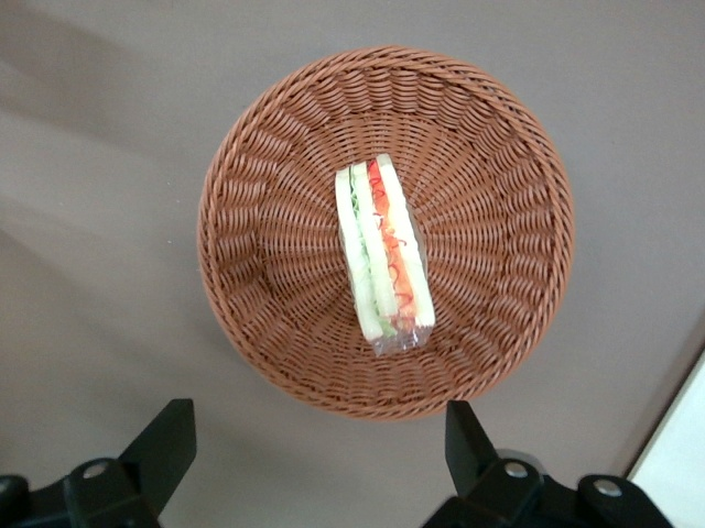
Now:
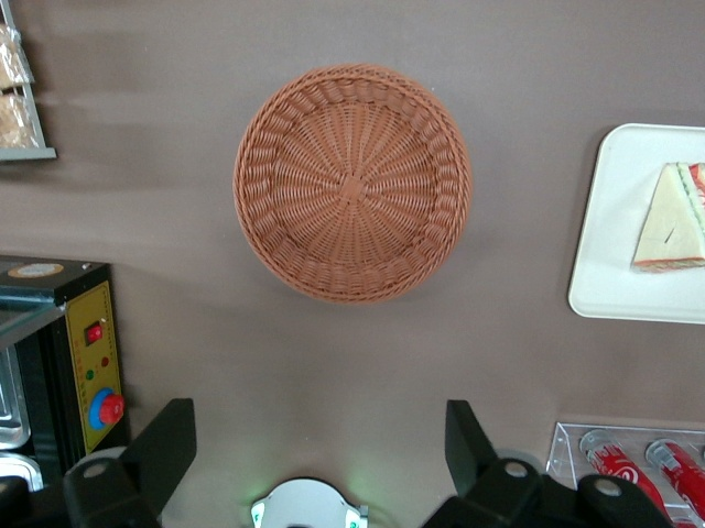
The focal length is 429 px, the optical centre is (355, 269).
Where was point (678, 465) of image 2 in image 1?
out of view
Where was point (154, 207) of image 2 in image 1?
[81, 163]
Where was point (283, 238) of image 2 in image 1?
[255, 276]
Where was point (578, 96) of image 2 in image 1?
out of view
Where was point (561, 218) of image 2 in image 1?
[648, 380]
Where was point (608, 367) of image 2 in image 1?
out of view
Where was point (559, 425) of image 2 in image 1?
out of view
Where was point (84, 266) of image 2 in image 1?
out of view
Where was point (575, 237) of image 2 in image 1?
[658, 412]
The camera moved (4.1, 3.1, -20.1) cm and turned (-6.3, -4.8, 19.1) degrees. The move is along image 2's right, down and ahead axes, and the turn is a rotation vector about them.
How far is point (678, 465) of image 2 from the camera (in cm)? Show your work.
In image 1: out of view, so can't triangulate
Depth by eye ≈ 62.7 cm
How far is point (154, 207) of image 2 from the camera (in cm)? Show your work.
In image 1: (81, 163)
Lens distortion: small
Corrected for the turn = (81, 163) rotated by (6.3, 4.8, -19.1) degrees = (97, 207)
Shift in x = 97 − 154 = -57 px
Pixels from centre = 97 − 355 = -258 px
Depth = (focal length × move right − pixels from centre × move ahead) ÷ shift = (429 × 4.1 − (-258) × (-20.1)) ÷ (-57) = (1758.9 − 5185.8) ÷ (-57) = -3426.9 ÷ (-57) = 60.1 cm
